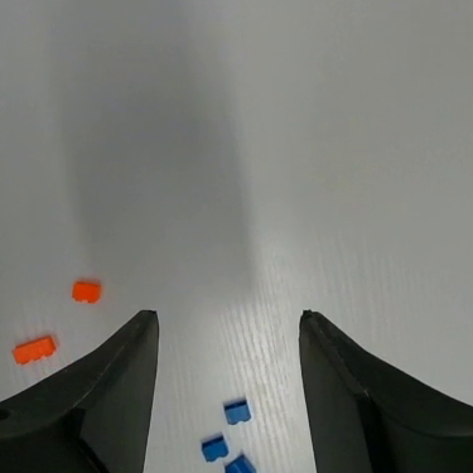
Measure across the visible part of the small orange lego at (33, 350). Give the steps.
Actual size ≈ 2.6 cm
Opposite edges: (14, 357), (54, 343)
Size in the image = sqrt((54 - 14)^2 + (357 - 343)^2) = 42 px
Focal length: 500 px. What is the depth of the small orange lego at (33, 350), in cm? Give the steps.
Distance from the camera = focal length * actual size / size in the image = 500 * 2.6 / 42 = 31.0 cm
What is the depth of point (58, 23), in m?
0.303
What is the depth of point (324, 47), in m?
0.314
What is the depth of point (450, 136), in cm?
32.3
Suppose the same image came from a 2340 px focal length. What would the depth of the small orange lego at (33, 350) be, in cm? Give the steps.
Distance from the camera = focal length * actual size / size in the image = 2340 * 2.6 / 42 = 144.9 cm
